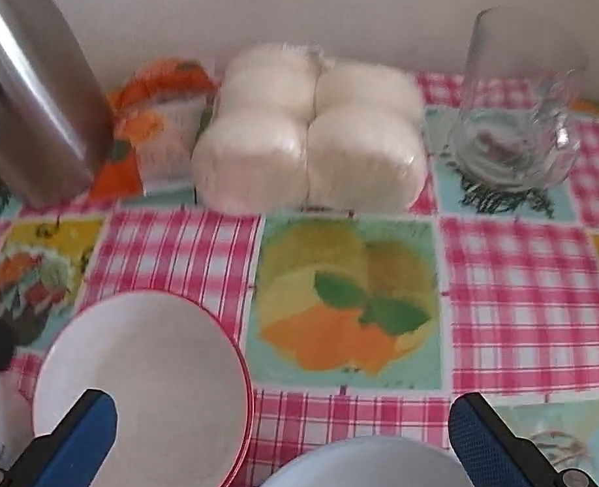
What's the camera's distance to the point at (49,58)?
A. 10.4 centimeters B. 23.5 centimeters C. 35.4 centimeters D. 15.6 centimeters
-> B
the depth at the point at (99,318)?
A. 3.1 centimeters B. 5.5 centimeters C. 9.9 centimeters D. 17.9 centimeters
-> D
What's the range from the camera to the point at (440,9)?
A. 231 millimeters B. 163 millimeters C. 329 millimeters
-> C
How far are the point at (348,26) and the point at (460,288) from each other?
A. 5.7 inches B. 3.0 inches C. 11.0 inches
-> C
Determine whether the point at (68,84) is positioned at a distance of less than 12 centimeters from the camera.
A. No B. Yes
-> A
